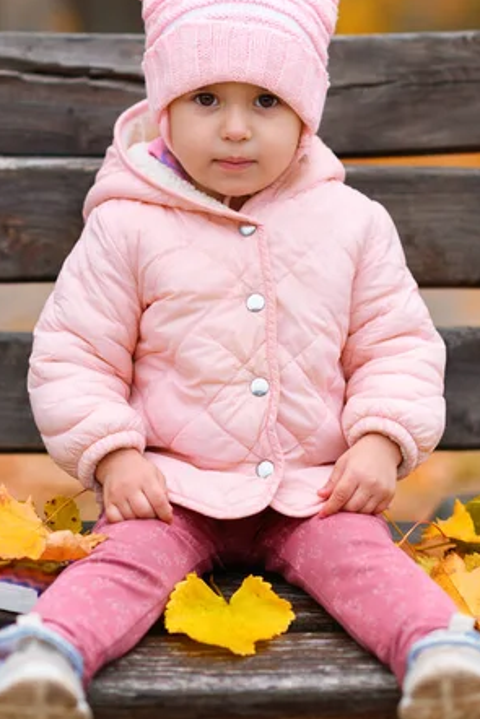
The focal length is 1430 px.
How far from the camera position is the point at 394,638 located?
69.4 inches

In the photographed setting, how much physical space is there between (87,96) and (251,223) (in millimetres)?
701

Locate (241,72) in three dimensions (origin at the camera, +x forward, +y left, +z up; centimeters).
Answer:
(203, 0, 41)

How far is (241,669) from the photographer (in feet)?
5.80

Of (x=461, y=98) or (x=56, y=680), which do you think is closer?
(x=56, y=680)

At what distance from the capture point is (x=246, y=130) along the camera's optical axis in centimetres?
206

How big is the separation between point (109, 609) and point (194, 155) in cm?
69

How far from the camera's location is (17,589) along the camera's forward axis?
201cm

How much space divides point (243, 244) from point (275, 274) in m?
0.07

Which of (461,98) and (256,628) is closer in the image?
(256,628)

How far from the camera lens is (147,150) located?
7.37 feet

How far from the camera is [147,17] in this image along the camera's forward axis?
215 centimetres

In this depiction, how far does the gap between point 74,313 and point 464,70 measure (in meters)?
1.02

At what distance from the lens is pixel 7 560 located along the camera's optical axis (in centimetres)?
207

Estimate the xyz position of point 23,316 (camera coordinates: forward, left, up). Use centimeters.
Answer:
(666, 101, 20)

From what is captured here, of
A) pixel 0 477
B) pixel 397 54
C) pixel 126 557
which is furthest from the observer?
pixel 0 477

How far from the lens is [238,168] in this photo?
6.90ft

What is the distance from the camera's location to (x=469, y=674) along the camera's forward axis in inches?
63.2

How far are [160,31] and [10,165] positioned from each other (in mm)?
636

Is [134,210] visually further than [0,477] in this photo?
No

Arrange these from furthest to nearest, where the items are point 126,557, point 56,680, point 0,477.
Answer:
point 0,477 → point 126,557 → point 56,680

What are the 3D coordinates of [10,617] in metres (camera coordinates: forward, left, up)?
(2.00, 0.32, -0.36)

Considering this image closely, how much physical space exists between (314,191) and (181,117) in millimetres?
252
